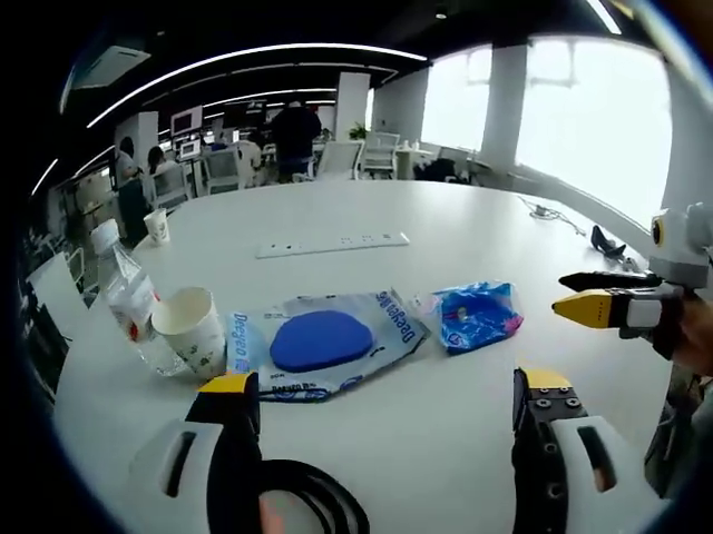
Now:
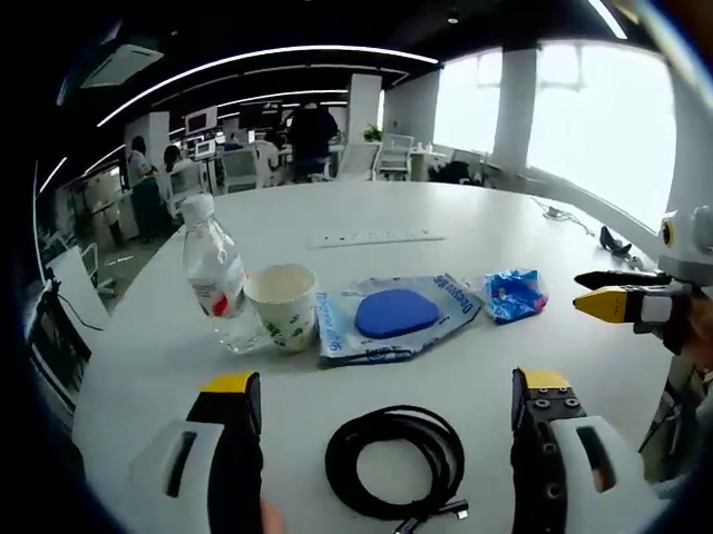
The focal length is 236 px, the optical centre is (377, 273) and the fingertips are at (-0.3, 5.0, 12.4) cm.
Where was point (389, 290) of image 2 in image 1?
[317, 312]
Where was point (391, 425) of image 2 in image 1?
[288, 476]
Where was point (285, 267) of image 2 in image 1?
[189, 291]
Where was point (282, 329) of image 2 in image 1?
[188, 358]
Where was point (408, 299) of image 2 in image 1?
[337, 323]
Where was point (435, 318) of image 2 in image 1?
[365, 348]
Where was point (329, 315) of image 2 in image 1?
[243, 341]
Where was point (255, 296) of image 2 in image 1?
[158, 324]
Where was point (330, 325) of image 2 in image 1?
[242, 353]
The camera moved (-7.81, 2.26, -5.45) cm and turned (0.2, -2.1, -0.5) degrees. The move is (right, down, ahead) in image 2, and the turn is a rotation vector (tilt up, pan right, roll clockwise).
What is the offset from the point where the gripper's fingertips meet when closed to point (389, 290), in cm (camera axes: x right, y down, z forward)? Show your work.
Same point in image 1: (317, 312)
Lens distortion: small
Without the rotation = (317, 312) rotated by (-0.2, 2.1, 0.5) degrees = (326, 312)
Disparity in x = 326 − 389 = -63 px
Pixels from centre = 326 − 377 = -51 px
Depth = (focal length × move right − pixels from centre × move ahead) / disparity = (236 × (-7.81) − (-51) × (-5.45)) / (-63) = (-1843.16 − 277.95) / (-63) = -2121.11 / (-63) = 33.7 cm
Right of the camera = (x − centre x) × depth / focal length = (389 − 377) × 33.7 / 236 = 1.7 cm
Down from the camera = (y − centre y) × depth / focal length = (290 − 273) × 33.7 / 236 = 2.4 cm
Offset = (right, down, depth) − fingertips = (1.7, 2.4, 33.7) − (-0.3, 5.0, 12.4) = (2.0, -2.6, 21.3) cm
Is that point where the fingertips would close? no
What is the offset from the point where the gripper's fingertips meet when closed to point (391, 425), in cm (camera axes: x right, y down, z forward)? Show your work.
Same point in image 1: (288, 476)
Lens distortion: too large to triangulate
Depth by eye ≈ 17.8 cm
Right of the camera ≈ 1.2 cm
Down from the camera ≈ 13.5 cm
Offset = (right, down, depth) − fingertips = (1.2, 13.5, 17.8) − (-0.3, 5.0, 12.4) = (1.5, 8.5, 5.4) cm
Is that point where the fingertips would close? no
